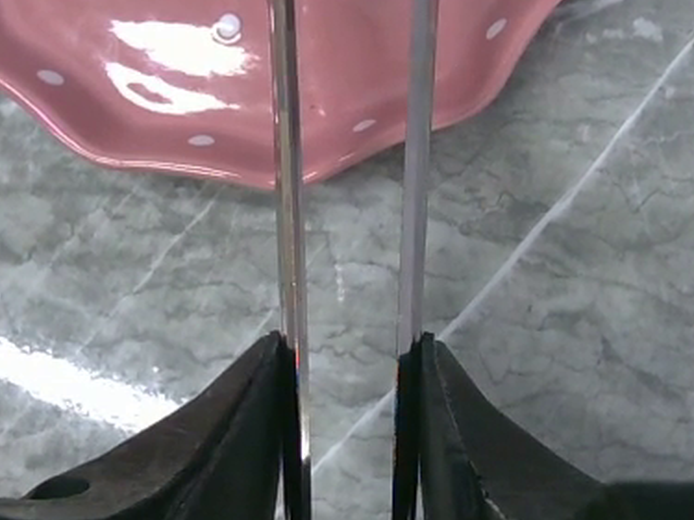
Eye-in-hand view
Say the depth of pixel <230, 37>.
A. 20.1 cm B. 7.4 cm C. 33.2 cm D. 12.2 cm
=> A
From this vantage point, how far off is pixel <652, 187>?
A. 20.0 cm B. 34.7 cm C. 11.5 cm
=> A
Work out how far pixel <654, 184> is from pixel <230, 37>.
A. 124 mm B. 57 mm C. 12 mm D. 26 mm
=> A
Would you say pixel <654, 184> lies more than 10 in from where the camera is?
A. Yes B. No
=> B
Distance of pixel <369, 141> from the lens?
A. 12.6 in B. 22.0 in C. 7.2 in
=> C
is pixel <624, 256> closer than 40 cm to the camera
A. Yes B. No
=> A
